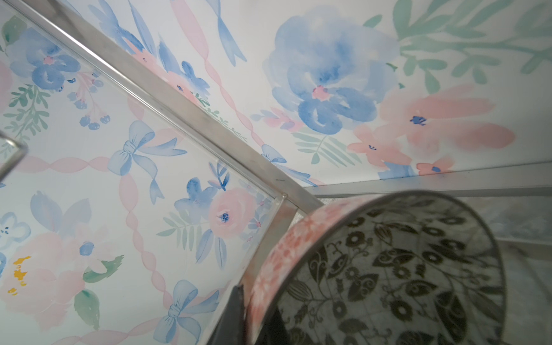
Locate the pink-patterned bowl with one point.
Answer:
[393, 282]

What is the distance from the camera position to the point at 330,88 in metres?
0.244

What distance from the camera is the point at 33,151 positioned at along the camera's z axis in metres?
0.424

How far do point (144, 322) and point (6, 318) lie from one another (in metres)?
0.267

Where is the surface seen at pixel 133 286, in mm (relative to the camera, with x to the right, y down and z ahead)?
(-349, 262, 481)

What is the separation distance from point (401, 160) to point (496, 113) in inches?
3.87

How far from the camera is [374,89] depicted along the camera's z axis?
0.719 ft

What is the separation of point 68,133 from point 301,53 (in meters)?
0.571

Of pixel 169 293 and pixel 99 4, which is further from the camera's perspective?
pixel 169 293

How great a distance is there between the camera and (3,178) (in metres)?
0.395

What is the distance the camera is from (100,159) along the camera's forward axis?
481 mm

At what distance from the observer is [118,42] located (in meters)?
0.408

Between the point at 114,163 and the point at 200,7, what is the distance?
1.423 ft

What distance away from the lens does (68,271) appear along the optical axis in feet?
1.400

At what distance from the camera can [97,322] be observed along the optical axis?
442 mm

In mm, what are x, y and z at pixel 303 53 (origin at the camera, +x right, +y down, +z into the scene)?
(26, -115, 225)

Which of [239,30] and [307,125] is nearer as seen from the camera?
[239,30]

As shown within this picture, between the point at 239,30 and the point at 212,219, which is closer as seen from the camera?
the point at 239,30
